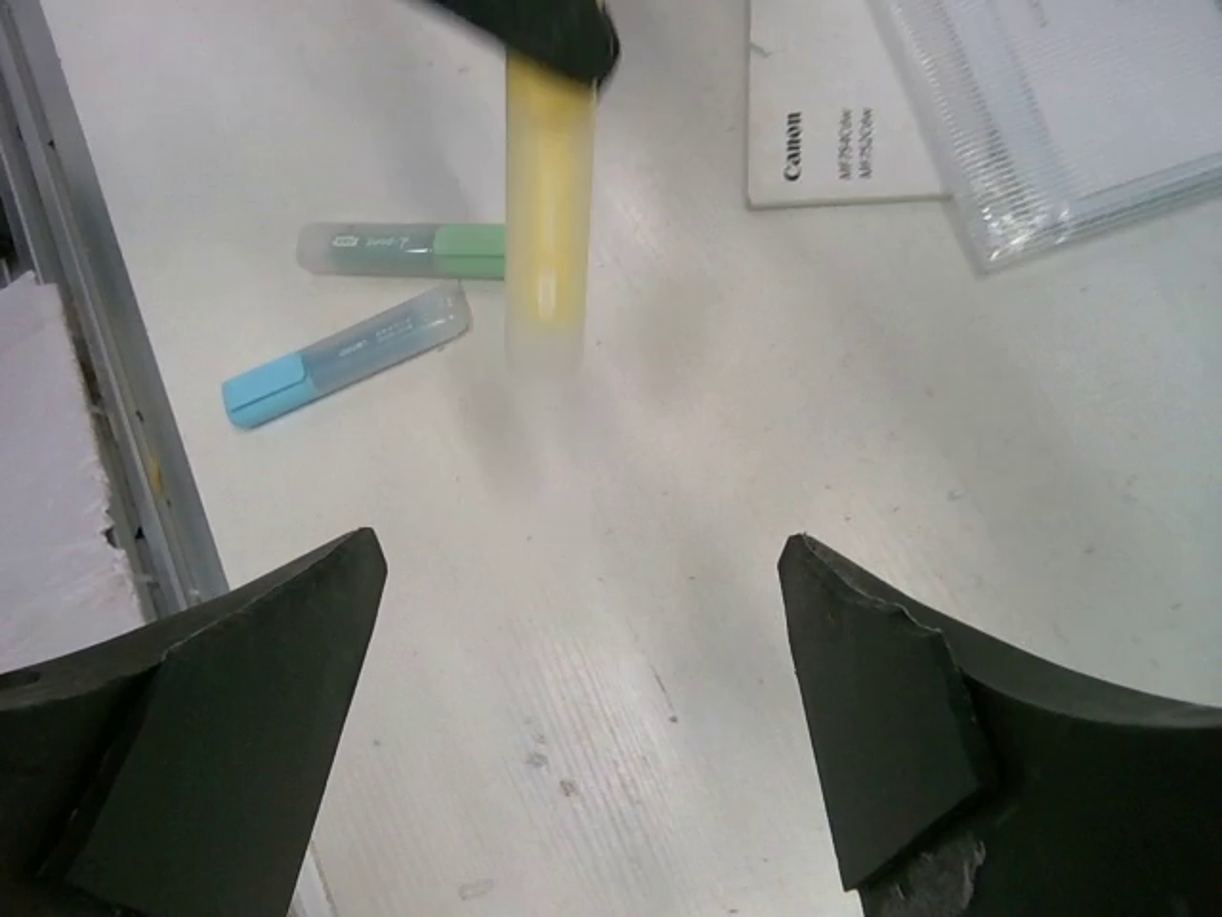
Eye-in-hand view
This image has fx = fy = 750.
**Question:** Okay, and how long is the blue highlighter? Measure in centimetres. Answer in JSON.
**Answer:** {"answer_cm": 11.8}

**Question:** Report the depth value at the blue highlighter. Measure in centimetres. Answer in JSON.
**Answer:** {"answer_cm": 32.6}

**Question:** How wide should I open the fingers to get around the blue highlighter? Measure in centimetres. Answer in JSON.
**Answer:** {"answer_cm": 2.4}

